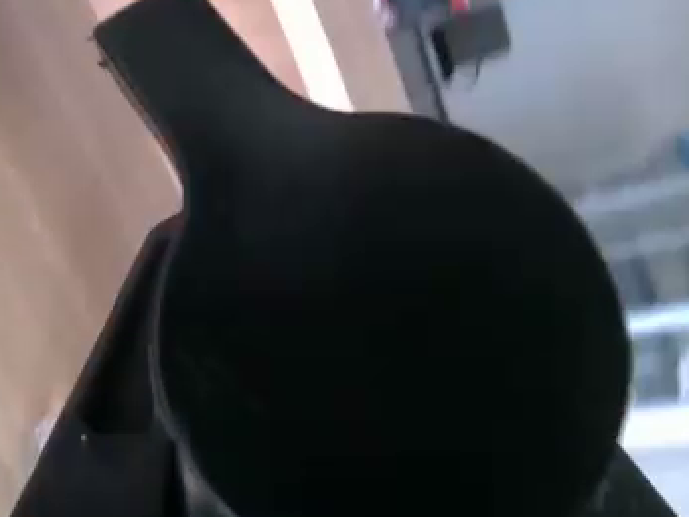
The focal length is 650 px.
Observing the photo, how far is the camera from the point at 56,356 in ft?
1.608

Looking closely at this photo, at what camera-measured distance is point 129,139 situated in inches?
25.75

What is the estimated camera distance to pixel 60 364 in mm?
493

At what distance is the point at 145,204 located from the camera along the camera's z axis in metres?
0.655

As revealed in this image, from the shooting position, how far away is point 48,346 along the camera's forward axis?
1.596 feet

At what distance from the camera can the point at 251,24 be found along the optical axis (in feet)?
1.859
